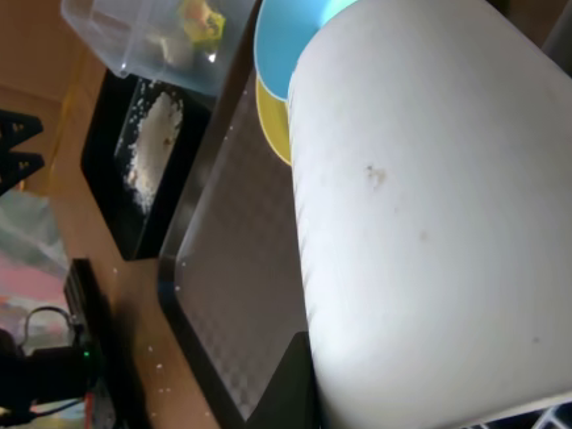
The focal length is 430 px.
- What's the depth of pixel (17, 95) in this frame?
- In camera coordinates, pixel (17, 95) has a depth of 34.4in.
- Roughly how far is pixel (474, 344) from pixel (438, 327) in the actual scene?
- The distance from pixel (474, 344) to pixel (438, 327) is 0.2in.
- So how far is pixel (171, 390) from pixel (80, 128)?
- Measured in 3D, the distance from pixel (171, 390) to pixel (80, 128) is 22.3in.
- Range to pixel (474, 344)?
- From the lens, pixel (474, 344) is about 2.4in away.
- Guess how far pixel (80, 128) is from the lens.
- The camera sees pixel (80, 128) at a depth of 32.4in.
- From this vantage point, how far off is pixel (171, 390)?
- The photo places pixel (171, 390) at a depth of 17.7in.
